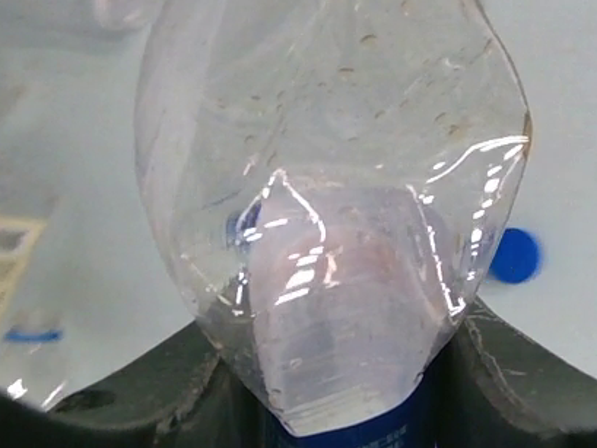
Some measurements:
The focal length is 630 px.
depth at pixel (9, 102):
0.469 m.
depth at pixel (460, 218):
0.091 m.
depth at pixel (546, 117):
0.328 m.
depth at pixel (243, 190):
0.082 m.
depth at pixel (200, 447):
0.075 m.
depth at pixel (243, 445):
0.097 m.
